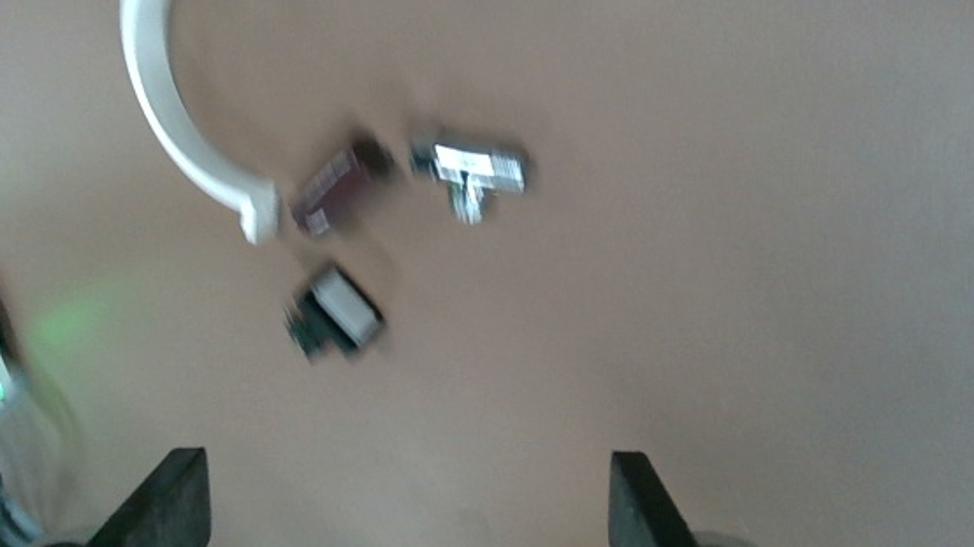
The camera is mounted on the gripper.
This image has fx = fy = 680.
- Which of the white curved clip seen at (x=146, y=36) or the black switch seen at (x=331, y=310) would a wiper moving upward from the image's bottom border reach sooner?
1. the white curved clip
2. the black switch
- 2.
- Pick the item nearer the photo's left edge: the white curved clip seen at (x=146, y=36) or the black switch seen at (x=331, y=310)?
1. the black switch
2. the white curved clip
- 2.
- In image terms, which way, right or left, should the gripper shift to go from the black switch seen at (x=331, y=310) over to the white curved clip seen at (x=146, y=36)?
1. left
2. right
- 1.
